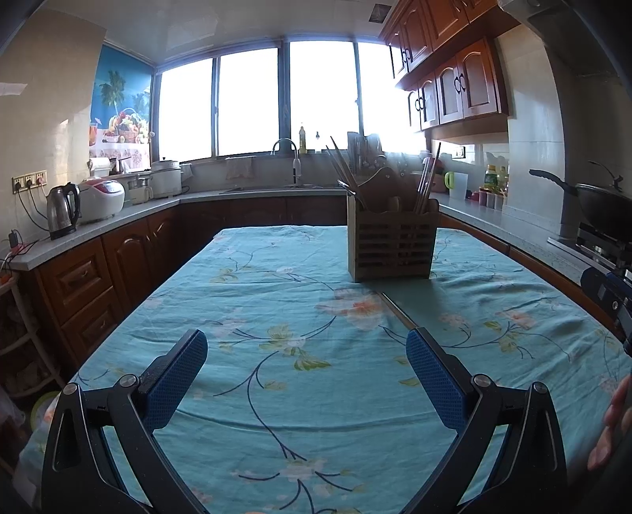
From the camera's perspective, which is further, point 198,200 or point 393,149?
point 393,149

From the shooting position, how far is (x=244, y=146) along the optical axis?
6.488 feet

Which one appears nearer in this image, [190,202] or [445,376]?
[445,376]

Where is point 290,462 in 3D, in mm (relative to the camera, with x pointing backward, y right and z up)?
(-125, -10, -139)

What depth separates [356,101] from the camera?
1.798 m

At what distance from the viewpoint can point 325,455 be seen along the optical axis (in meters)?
0.129

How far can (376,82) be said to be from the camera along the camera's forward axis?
1726mm

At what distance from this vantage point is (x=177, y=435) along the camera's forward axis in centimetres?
13.3

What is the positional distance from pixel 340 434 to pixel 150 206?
1.552m

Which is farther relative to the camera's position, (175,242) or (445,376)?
(175,242)

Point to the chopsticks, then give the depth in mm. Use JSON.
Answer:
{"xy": [395, 311], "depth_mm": 299}

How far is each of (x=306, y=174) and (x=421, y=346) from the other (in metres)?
1.895

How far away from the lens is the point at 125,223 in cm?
92.7

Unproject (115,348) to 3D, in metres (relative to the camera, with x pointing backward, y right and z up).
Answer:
(-0.213, -0.227, -0.108)

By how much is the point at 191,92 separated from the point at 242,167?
1.051 metres

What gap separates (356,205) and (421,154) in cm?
187.6

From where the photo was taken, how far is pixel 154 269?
117.5cm

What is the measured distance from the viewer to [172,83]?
1.713 metres
